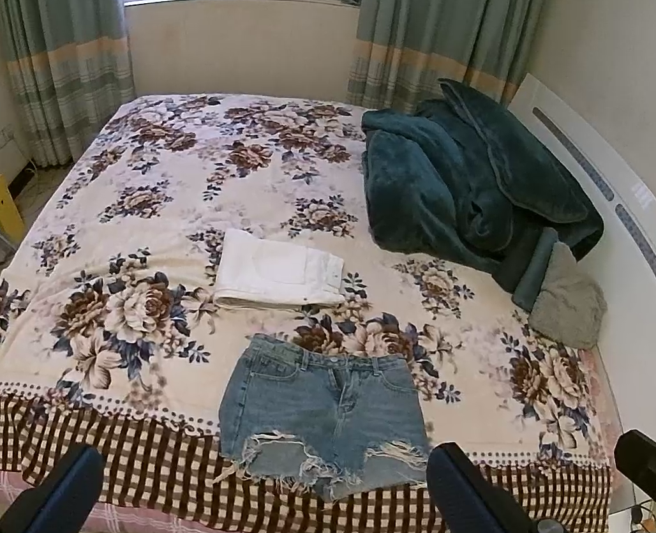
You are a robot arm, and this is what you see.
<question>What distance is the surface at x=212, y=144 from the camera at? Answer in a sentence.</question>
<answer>The camera is separated from the surface at x=212, y=144 by 1.47 m.</answer>
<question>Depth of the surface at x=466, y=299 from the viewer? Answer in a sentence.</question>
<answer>Seen from the camera, the surface at x=466, y=299 lies at a depth of 1.14 m.</answer>
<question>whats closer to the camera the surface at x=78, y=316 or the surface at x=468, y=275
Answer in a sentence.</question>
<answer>Measured from the camera, the closer of the surface at x=78, y=316 and the surface at x=468, y=275 is the surface at x=78, y=316.</answer>
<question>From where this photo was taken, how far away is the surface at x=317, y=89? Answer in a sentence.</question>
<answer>The surface at x=317, y=89 lies at roughly 2.04 m from the camera.</answer>
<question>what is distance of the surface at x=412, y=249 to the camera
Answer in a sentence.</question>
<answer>The surface at x=412, y=249 lies at roughly 1.22 m from the camera.</answer>
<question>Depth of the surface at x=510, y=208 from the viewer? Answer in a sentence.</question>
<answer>The depth of the surface at x=510, y=208 is 1.15 m.</answer>
